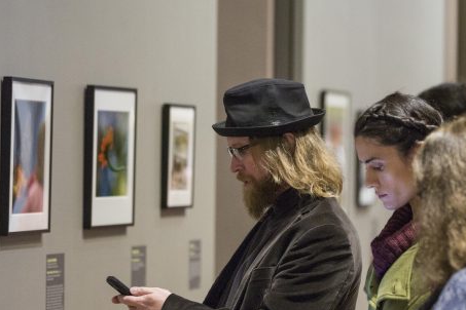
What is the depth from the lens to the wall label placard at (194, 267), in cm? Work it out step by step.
Opposite edges: (194, 239), (194, 289)
Physical span parallel to the image plane: about 28.1 cm
Span in pixels = 289 - 239 = 50 px
Focal length: about 1030 px
Distance = focal length * physical span / span in pixels = 1030 * 28.1 / 50 = 578.9 cm
